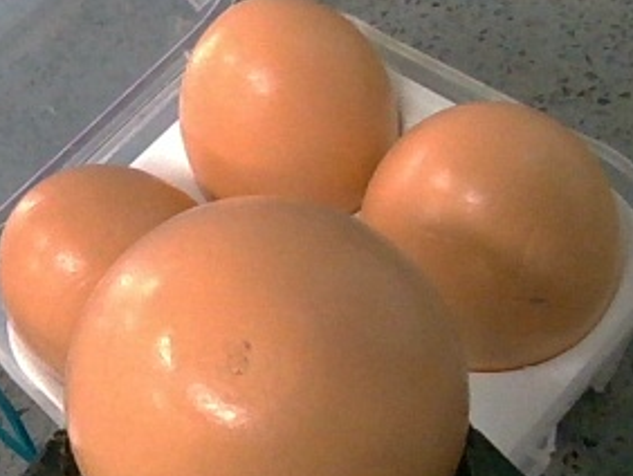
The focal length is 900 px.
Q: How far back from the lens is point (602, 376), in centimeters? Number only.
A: 18
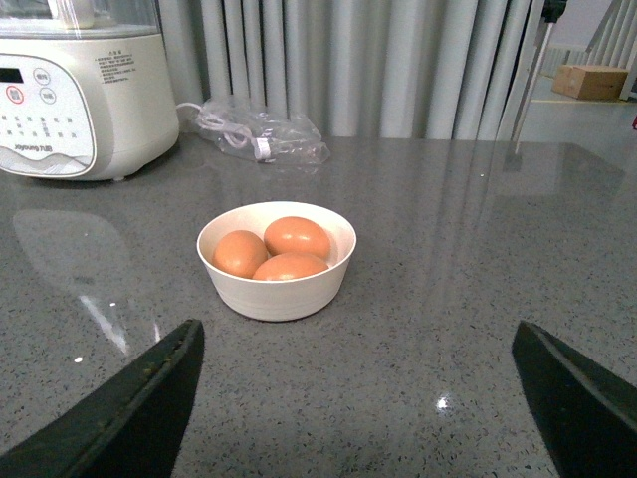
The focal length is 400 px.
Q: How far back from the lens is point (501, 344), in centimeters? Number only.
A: 27
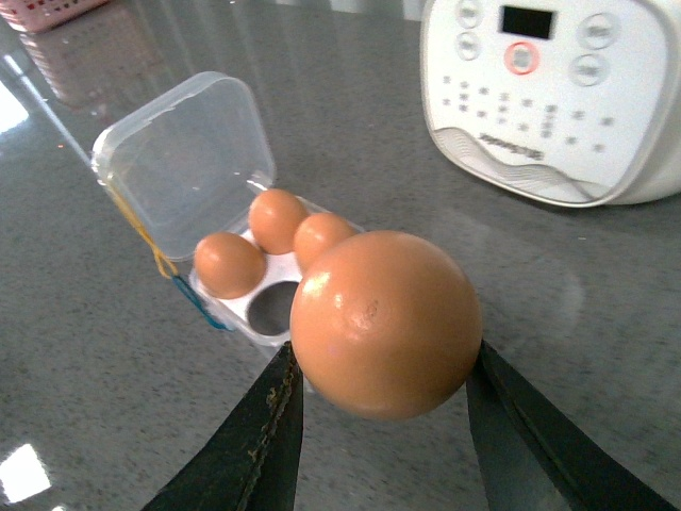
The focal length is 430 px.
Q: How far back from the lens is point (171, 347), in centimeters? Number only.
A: 29
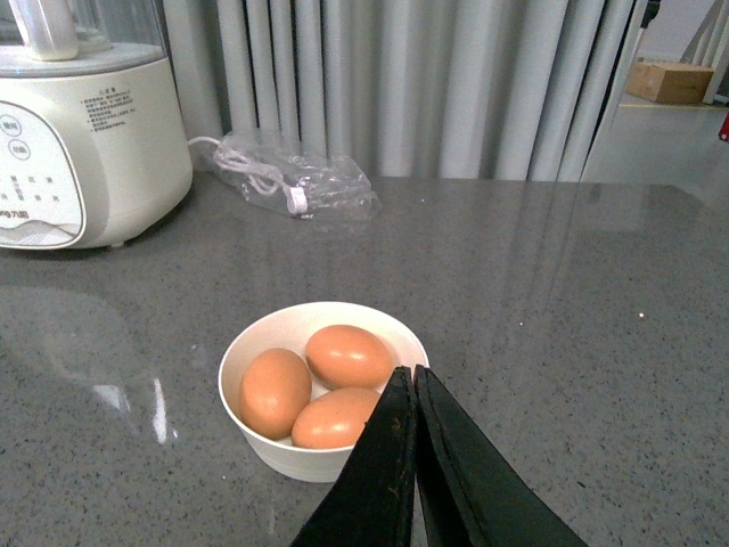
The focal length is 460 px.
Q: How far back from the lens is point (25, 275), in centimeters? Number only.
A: 41
